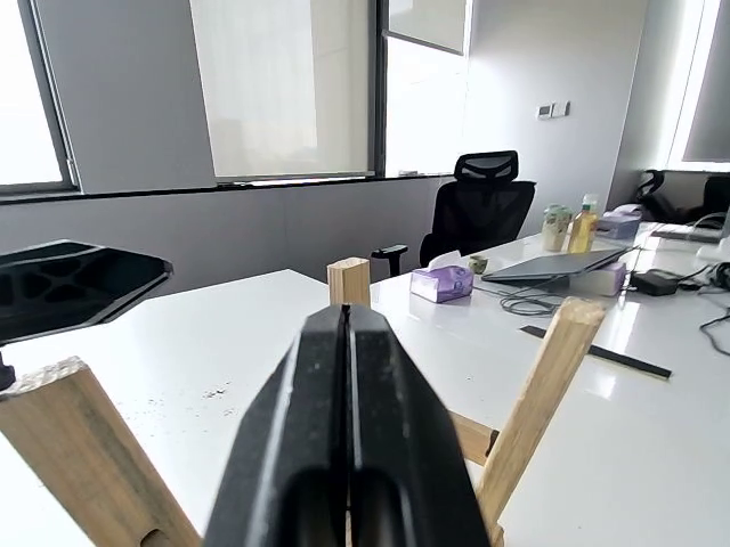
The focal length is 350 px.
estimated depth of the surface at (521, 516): 31 centimetres
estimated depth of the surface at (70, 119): 110 centimetres
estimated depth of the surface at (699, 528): 30 centimetres
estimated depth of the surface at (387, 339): 7 centimetres
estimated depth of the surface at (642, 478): 35 centimetres
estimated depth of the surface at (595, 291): 82 centimetres
